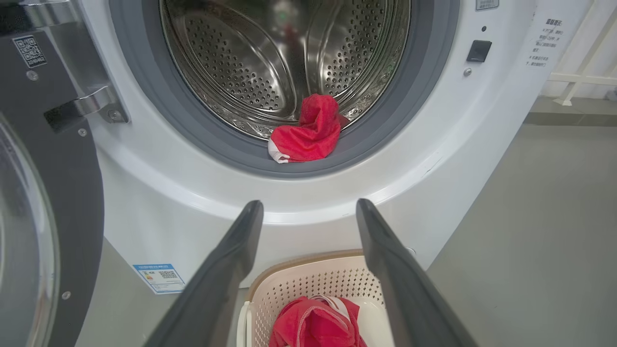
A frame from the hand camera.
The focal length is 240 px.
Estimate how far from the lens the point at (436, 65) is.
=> About 0.257 m
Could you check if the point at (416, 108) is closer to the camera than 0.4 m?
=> Yes
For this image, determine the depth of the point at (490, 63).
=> About 0.258 m
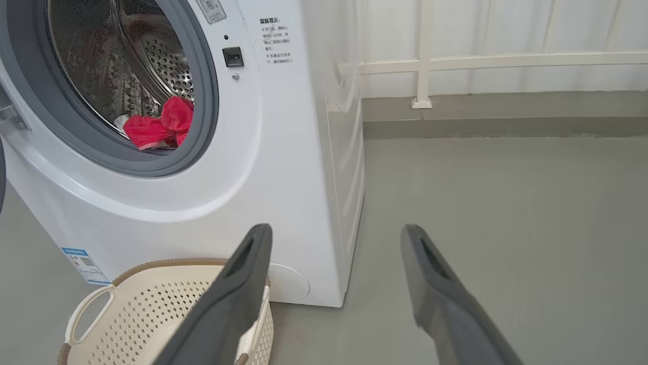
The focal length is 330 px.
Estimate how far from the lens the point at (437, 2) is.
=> About 1.164 m
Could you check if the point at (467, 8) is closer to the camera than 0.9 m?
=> No
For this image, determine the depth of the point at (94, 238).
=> About 0.620 m
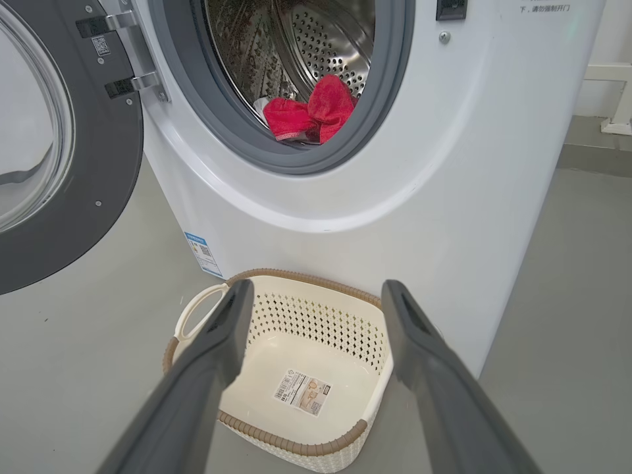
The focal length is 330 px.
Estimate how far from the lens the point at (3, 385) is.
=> About 0.582 m
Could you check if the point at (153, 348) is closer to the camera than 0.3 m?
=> No
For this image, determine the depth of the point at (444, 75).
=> About 0.283 m
